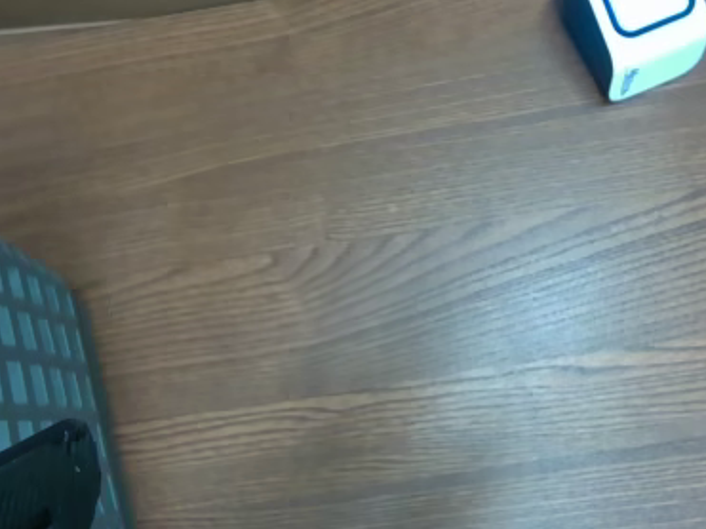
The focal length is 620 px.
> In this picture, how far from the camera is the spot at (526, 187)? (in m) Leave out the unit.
0.514
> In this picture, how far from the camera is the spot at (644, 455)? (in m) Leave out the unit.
0.452
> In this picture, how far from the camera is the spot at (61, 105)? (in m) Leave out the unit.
0.603
